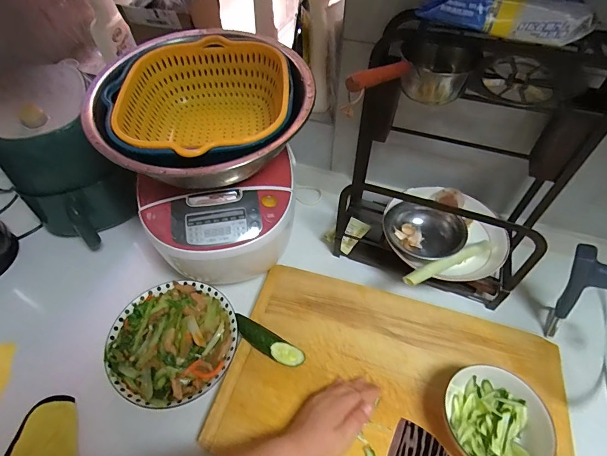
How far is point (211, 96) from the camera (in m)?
0.485
